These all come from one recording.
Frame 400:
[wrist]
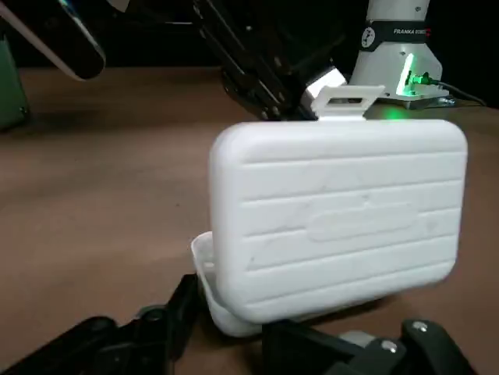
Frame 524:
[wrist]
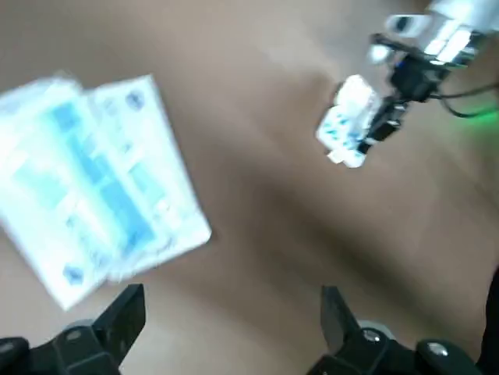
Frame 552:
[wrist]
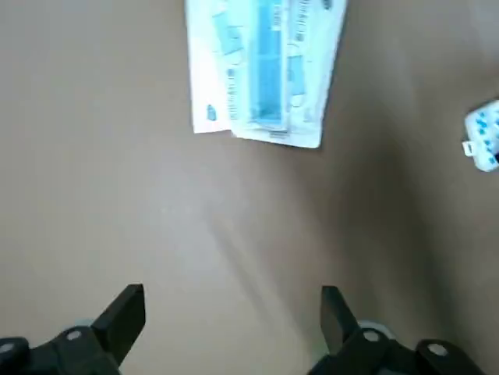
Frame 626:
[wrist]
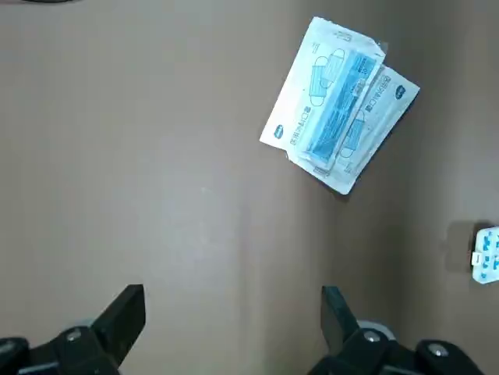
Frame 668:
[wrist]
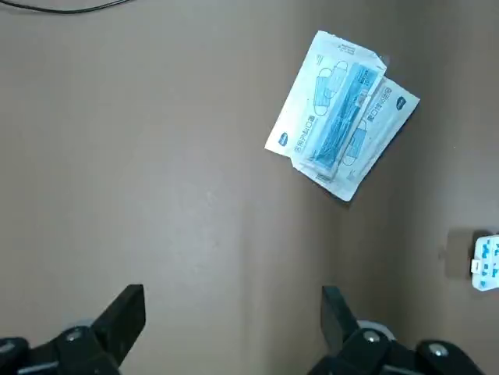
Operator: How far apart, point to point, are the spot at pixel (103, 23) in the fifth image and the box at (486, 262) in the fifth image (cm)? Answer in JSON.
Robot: {"estimate_cm": 92.3}
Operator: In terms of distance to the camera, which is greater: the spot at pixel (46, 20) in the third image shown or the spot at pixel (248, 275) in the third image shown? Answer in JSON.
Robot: {"estimate": "spot at pixel (248, 275) in the third image shown"}
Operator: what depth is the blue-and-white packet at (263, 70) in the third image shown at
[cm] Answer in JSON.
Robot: {"estimate_cm": 45.5}
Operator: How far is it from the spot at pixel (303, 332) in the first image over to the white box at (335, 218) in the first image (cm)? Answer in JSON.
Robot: {"estimate_cm": 4.0}
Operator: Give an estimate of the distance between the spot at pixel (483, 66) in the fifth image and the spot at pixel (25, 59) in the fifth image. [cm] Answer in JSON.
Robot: {"estimate_cm": 90.4}
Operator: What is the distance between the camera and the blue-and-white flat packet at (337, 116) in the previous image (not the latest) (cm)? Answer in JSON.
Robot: {"estimate_cm": 56.6}
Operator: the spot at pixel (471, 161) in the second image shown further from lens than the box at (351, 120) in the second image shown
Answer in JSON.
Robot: {"estimate": true}
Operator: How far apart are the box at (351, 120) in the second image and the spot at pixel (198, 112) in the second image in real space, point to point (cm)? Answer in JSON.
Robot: {"estimate_cm": 29.9}
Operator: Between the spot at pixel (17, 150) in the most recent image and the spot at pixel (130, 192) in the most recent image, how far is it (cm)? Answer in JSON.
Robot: {"estimate_cm": 25.1}
